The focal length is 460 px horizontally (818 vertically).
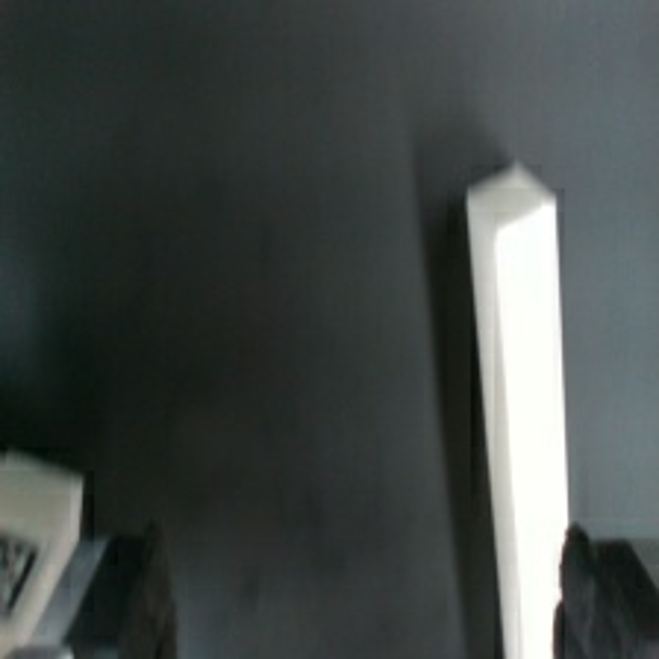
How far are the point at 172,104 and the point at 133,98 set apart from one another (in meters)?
0.014

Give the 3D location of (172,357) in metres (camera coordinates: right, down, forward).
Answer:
(-0.067, 0.008, 0.193)

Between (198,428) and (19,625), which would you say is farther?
(198,428)

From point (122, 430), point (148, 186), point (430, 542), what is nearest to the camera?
point (148, 186)

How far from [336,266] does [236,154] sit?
1.83 inches

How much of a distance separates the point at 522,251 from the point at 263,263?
9.8 cm

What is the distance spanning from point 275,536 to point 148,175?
0.344 ft

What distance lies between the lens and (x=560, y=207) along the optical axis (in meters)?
0.192

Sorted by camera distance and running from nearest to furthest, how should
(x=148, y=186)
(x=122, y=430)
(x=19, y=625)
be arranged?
1. (x=19, y=625)
2. (x=148, y=186)
3. (x=122, y=430)

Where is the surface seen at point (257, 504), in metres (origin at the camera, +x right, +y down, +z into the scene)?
(-0.035, 0.046, 0.212)

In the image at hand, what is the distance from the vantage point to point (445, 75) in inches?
7.00

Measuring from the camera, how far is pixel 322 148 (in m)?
0.180

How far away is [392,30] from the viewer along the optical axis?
173mm

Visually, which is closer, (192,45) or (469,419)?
(192,45)

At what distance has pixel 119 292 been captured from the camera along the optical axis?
0.186 metres

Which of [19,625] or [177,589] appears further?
[177,589]

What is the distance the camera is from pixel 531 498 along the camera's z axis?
7.49 inches

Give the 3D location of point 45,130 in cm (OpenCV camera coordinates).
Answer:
(-10.6, -4.0, 17.1)

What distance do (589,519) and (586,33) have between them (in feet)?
0.419

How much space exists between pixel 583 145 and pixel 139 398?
0.191m

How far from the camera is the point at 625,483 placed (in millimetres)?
222

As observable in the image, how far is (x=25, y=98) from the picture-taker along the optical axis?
168 mm

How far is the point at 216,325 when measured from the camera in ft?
0.629
